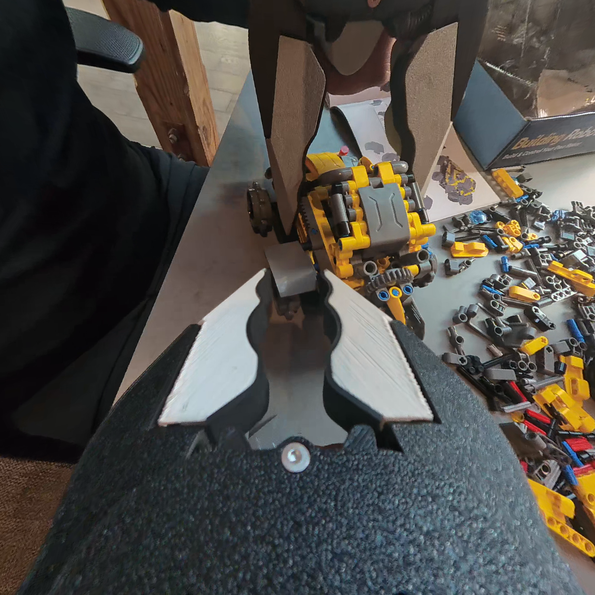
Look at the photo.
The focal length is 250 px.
### Depth of the spot at pixel (294, 197) from the viewer (centimeters)? Leave out the unit.
15.6

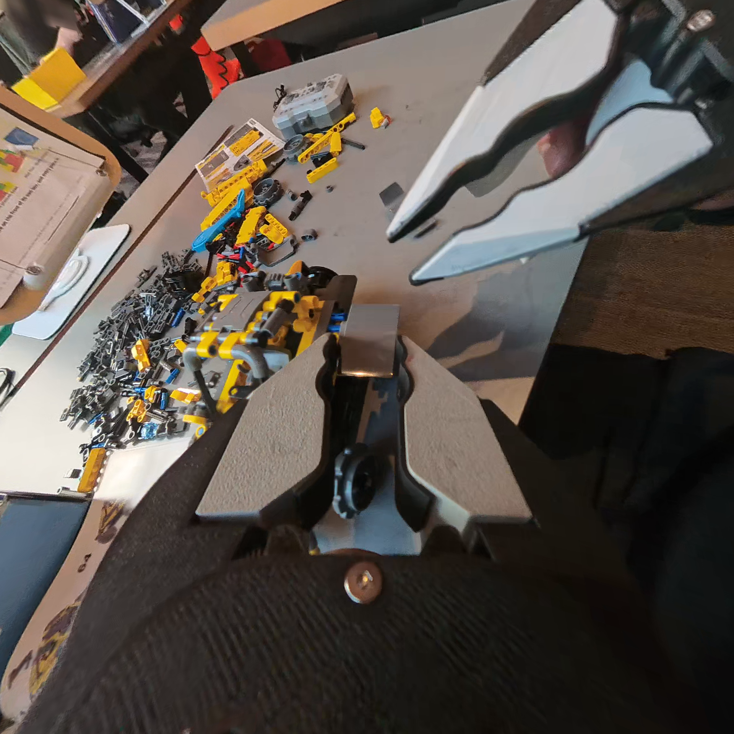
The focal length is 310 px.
### Depth of the spot at pixel (585, 496) from the viewer (centimeters)? Leave out the unit.
23.5

